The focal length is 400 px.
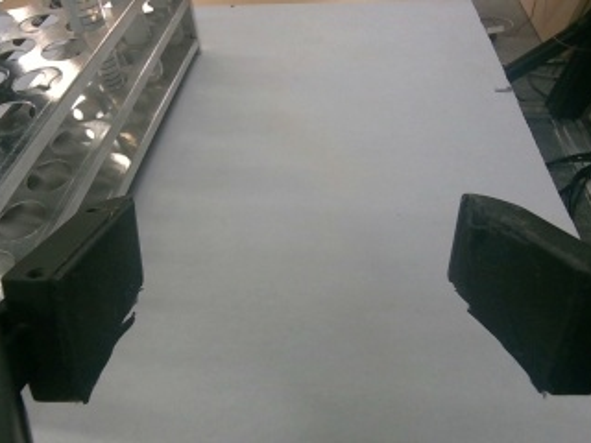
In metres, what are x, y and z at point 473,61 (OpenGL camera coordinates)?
(0.121, 0.109, -0.281)

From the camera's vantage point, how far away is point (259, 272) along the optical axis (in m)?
0.18

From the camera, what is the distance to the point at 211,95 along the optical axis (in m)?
0.27

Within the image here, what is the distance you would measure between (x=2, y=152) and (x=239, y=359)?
0.11 meters

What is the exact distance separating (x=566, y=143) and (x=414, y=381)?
1.34 metres

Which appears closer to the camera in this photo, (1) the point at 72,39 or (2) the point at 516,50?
(1) the point at 72,39

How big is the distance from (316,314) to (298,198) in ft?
0.21

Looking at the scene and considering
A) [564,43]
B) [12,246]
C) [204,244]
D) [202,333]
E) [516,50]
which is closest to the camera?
[12,246]

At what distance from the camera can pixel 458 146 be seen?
230 mm

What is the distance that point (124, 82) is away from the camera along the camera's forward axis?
0.20m

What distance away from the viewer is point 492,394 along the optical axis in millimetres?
148

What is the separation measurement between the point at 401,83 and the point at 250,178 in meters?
0.13

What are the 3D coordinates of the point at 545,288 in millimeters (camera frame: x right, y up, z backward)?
(45, -12, -76)

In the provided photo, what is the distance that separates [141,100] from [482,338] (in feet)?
0.69

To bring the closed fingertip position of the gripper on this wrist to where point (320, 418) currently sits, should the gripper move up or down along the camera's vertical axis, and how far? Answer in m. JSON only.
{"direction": "down", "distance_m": 0.063}

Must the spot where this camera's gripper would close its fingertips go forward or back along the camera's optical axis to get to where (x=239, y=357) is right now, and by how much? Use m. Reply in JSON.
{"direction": "forward", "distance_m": 0.044}

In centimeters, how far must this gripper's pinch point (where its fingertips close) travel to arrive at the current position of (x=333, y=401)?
6.9

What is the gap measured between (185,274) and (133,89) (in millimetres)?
99

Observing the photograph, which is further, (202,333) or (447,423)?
(202,333)

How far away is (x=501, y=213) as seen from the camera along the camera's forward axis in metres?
0.09

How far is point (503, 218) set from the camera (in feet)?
0.28

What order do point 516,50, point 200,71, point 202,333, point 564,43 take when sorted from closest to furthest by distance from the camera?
point 202,333 → point 200,71 → point 564,43 → point 516,50

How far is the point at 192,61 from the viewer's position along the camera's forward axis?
0.29m

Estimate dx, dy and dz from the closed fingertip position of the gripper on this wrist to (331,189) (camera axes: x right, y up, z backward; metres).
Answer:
(0.017, 0.023, -0.098)

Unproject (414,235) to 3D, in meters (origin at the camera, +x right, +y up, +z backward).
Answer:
(0.055, -0.006, -0.192)

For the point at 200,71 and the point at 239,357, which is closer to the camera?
the point at 239,357

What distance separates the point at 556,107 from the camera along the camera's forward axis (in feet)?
4.18
